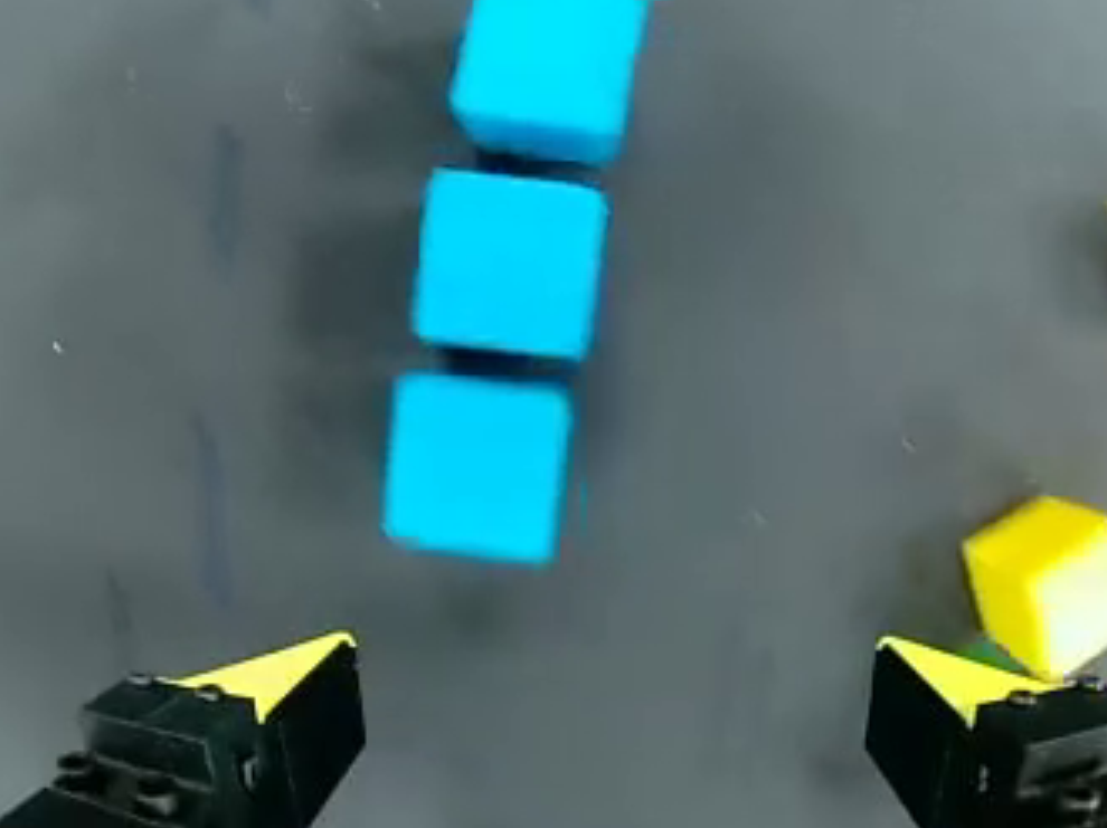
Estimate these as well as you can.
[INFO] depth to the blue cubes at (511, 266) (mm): 119
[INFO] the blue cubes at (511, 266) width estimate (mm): 31
